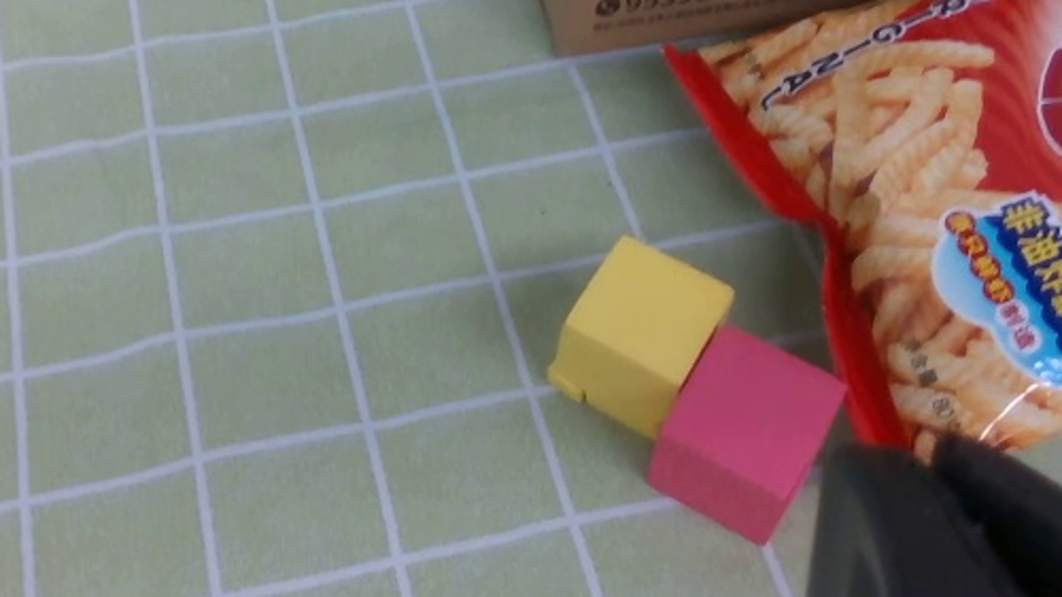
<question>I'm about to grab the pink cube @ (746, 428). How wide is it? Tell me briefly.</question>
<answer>About 3.5 centimetres across.</answer>
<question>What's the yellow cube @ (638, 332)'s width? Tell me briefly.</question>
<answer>That'd be about 3.4 centimetres.</answer>
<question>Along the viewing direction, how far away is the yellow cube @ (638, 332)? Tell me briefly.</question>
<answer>Depth: 34.1 centimetres.</answer>
